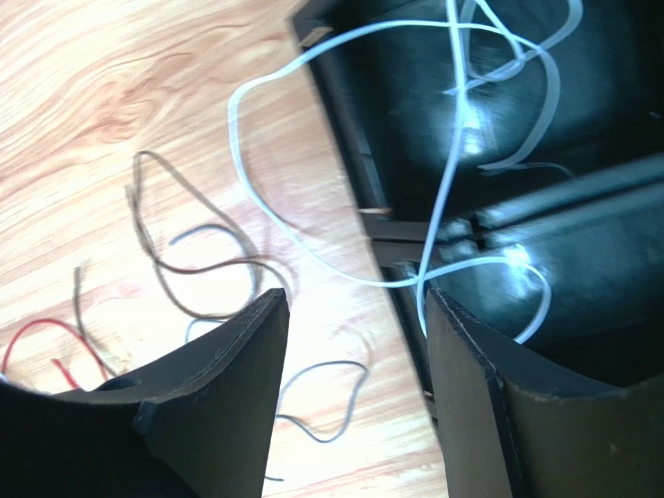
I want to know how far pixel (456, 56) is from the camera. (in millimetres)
About 238 millimetres from the camera.
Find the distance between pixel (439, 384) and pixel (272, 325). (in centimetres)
It's about 4.8 centimetres.
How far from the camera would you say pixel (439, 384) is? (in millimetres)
The depth is 117 millimetres.
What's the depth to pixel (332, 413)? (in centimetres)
Pixel (332, 413) sits about 32.5 centimetres away.
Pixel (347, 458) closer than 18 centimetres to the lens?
No
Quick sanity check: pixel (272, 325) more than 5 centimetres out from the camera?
Yes
